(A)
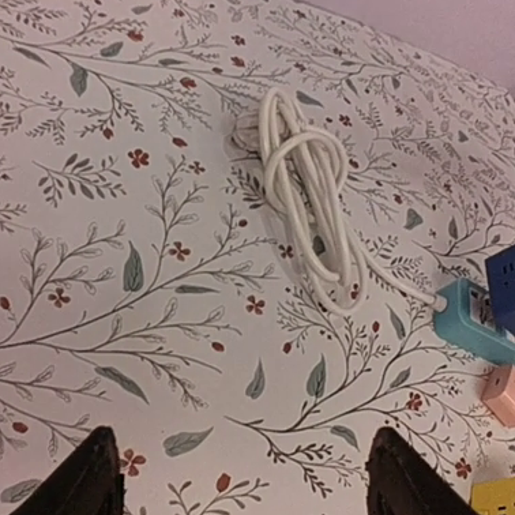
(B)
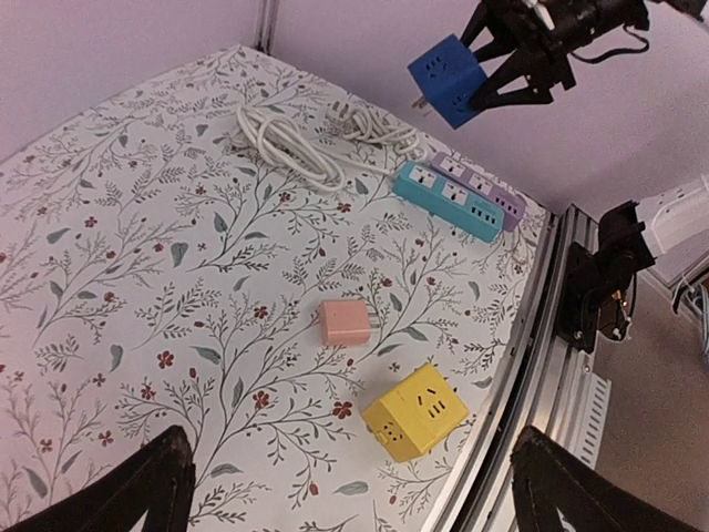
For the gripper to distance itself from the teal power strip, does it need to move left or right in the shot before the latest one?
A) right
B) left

B)

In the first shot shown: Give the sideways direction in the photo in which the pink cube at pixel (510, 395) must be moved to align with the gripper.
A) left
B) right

A)

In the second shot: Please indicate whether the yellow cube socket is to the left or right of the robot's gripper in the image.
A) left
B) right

B)

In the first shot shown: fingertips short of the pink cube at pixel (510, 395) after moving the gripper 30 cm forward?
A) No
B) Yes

A)

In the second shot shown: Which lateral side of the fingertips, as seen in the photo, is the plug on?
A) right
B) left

A)

